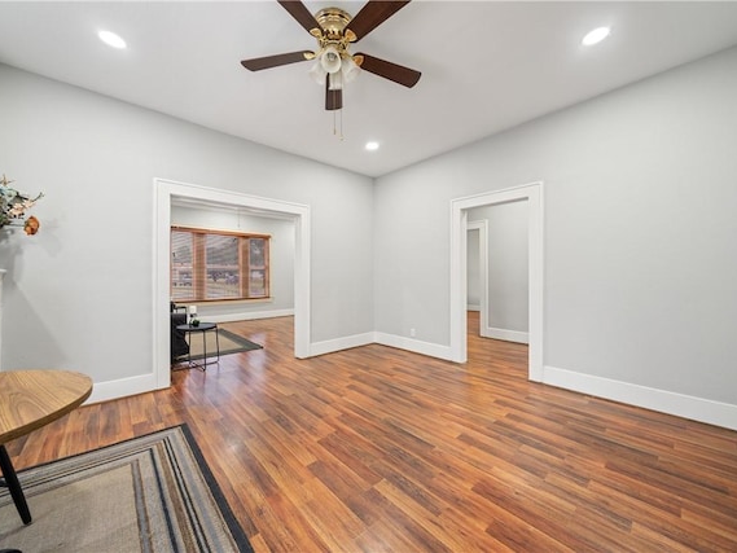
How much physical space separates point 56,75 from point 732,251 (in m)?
5.56

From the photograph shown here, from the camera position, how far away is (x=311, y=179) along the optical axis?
424 centimetres

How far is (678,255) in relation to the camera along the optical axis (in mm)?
2386

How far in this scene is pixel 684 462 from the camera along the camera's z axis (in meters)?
1.82

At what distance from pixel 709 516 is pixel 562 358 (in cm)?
163

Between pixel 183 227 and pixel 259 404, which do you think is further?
pixel 183 227

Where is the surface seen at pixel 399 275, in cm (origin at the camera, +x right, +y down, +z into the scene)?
(49, -1, 464)

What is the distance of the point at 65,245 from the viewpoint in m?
2.57

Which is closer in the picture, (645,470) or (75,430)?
(645,470)

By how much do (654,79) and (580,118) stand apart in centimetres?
53

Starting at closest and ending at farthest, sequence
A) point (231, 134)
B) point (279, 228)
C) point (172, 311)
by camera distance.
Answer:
point (231, 134)
point (172, 311)
point (279, 228)

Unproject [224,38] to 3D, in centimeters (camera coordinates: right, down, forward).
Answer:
(-102, -169, 210)

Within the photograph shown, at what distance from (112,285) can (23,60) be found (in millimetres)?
1856

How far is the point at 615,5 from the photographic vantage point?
1834 millimetres

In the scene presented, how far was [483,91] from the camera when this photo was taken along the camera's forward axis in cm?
269

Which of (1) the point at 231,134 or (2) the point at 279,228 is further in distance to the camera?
(2) the point at 279,228

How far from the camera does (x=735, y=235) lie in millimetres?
2176

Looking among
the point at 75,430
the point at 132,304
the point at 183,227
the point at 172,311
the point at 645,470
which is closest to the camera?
the point at 645,470

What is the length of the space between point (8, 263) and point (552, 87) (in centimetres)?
480

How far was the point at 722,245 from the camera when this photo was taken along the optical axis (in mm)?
2219

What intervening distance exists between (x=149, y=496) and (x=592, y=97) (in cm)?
453

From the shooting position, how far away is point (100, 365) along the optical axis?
2.72m

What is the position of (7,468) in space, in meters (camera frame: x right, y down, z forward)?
(-1.67, 0.89, 1.37)
